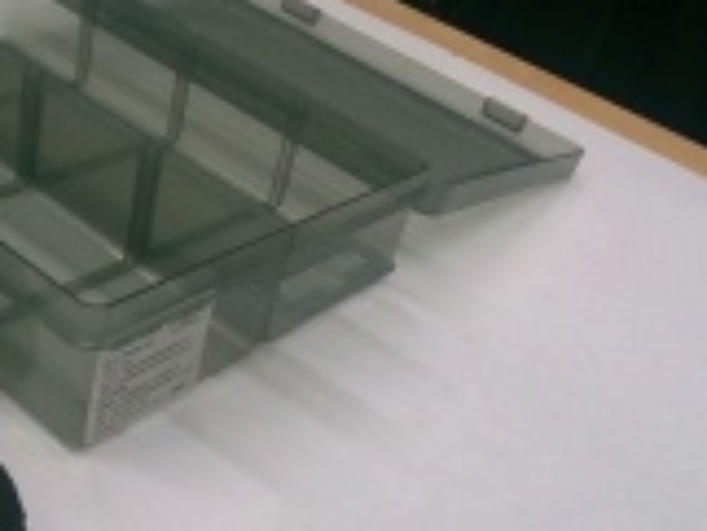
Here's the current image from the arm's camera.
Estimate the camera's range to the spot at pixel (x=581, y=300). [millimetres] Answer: 324 millimetres
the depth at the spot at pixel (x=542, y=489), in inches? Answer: 9.5 inches
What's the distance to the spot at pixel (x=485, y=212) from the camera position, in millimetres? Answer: 361 millimetres
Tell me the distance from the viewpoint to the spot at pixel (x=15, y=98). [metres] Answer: 0.281 metres
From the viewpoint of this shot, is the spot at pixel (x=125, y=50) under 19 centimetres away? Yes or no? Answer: no
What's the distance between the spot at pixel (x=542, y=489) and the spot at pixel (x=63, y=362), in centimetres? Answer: 12.3 centimetres
